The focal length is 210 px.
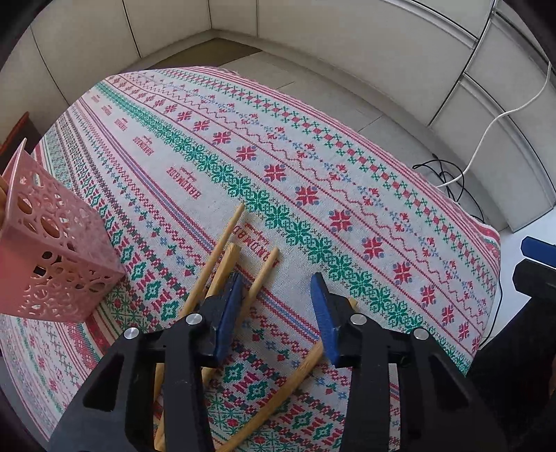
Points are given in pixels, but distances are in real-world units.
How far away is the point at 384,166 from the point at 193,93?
20.9cm

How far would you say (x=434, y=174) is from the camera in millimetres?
487

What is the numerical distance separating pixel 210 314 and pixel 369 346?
2.49 inches

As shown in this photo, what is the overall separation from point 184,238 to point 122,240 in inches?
2.12

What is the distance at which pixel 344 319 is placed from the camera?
79mm

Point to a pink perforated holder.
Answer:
[52,257]

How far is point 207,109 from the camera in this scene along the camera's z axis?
17.8 centimetres

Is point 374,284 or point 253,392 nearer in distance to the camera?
point 253,392

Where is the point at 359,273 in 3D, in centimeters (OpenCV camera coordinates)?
(5.2, 2.9, 12.7)

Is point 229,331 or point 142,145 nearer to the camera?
point 229,331

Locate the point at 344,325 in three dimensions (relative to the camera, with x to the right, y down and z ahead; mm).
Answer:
(26, 39, 76)

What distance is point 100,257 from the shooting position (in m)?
0.099

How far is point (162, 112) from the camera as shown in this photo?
0.589 ft

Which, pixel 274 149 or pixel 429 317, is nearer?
pixel 429 317

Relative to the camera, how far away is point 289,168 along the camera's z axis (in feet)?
0.500

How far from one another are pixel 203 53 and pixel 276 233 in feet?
3.503

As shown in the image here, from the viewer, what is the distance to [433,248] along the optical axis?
0.132 metres

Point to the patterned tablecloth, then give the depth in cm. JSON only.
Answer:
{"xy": [313, 167], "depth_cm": 15.3}

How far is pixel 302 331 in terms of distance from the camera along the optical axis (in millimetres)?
114
